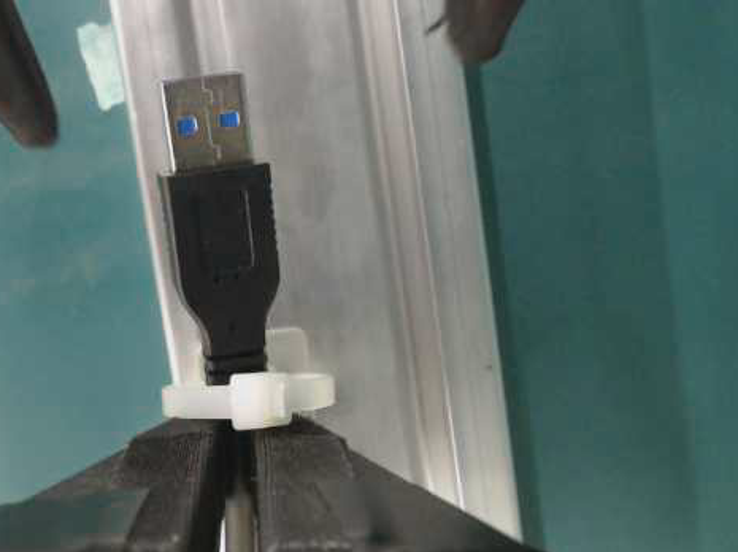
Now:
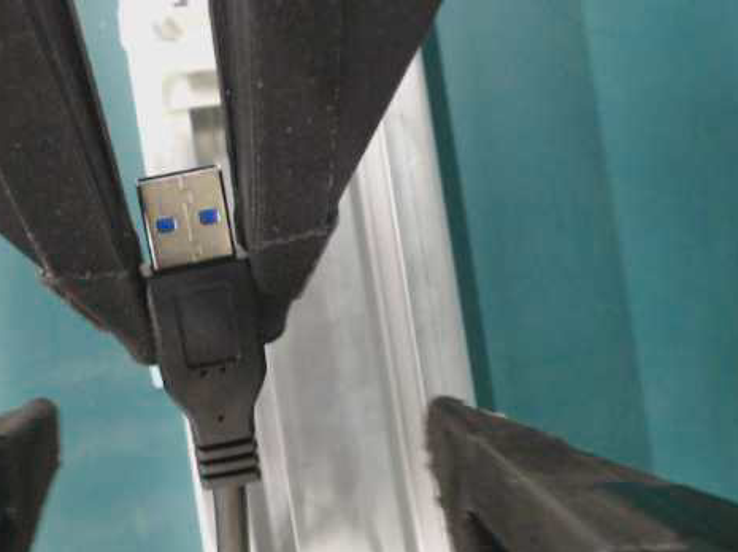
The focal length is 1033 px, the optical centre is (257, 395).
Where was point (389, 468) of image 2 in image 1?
[370, 192]
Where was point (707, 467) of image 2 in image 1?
[722, 212]
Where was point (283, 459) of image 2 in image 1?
hidden
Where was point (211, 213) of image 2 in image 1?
moved
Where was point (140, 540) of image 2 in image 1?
[88, 288]
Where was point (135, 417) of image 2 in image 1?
[81, 148]
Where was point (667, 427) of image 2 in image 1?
[681, 166]
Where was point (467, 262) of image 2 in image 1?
out of view
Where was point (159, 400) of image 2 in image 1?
[108, 128]
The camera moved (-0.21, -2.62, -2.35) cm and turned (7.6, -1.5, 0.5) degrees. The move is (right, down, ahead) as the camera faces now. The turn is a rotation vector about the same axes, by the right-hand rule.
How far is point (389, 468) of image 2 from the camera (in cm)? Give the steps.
In image 1: (370, 192)
Lens distortion: small
Corrected for the turn = (370, 192) rotated by (-7.6, 1.5, -0.5) degrees = (394, 330)
Parallax in y = 330 - 468 = -138 px
Pixels from centre = 330 - 395 = -65 px
Depth = (focal length * move down - pixels from centre * move ahead) / parallax = (1033 * (-2.62) - (-65) * (-2.35)) / (-138) = (-2706.46 - 152.75) / (-138) = -2859.21 / (-138) = 20.7 cm
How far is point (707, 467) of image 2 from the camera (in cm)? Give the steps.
In image 1: (722, 212)
Lens distortion: small
Corrected for the turn = (722, 212) rotated by (-7.6, 1.5, -0.5) degrees = (747, 345)
Parallax in y = 345 - 467 = -122 px
Pixels from centre = 345 - 395 = -50 px
Depth = (focal length * move down - pixels from centre * move ahead) / parallax = (1033 * (-2.62) - (-50) * (-2.35)) / (-122) = (-2706.46 - 117.5) / (-122) = -2823.96 / (-122) = 23.1 cm
